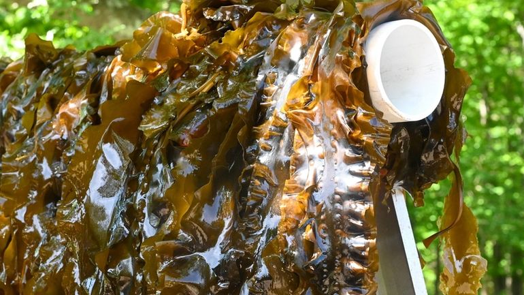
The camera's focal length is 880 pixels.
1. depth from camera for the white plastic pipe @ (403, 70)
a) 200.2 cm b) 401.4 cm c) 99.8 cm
c)
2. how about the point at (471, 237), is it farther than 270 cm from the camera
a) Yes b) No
b)
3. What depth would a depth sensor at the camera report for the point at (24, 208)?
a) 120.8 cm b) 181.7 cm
a)
